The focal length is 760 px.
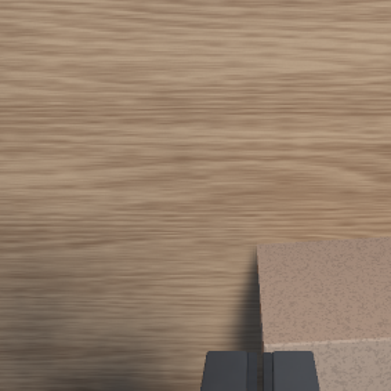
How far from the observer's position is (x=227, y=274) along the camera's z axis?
0.354 metres

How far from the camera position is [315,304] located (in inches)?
11.87

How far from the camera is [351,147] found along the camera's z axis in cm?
32.2

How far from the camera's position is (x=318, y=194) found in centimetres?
33.3

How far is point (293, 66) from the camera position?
1.005 ft
